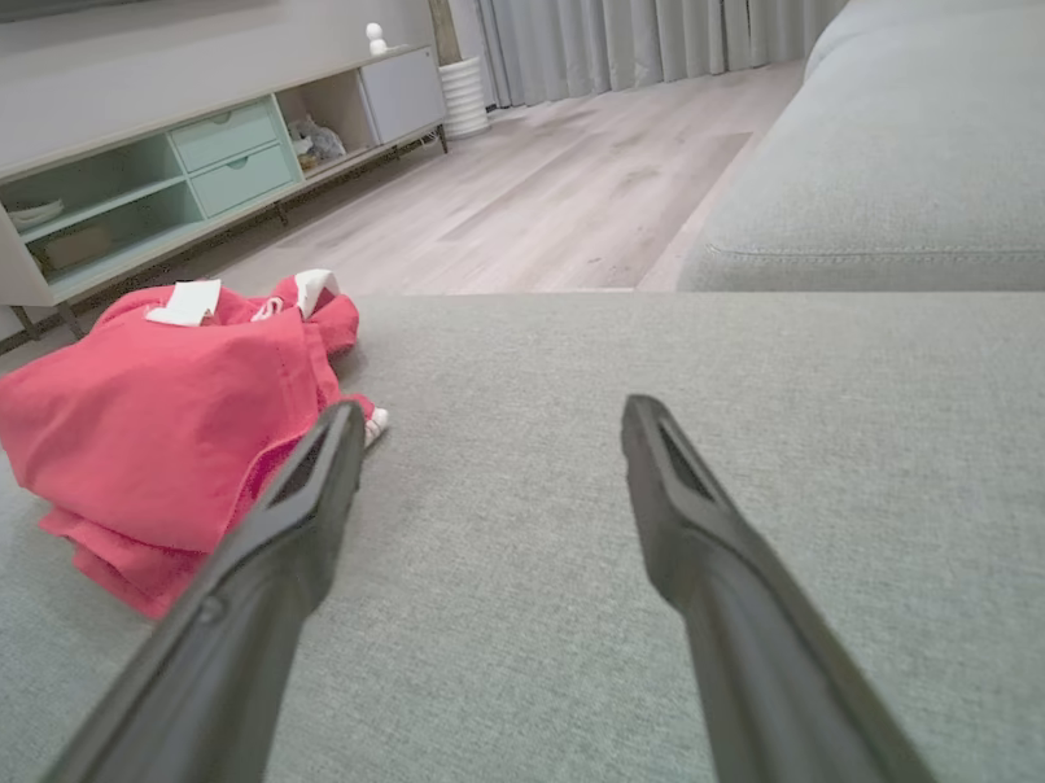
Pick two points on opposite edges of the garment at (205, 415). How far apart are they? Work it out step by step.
Physical span ≈ 19.1 cm
Edge pixels: (41, 524), (358, 315)
Span in pixels = √((358 - 41)² + (524 - 315)²) = 380 px
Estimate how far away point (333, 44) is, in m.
2.828
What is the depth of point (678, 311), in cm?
37.7
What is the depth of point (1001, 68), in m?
0.700
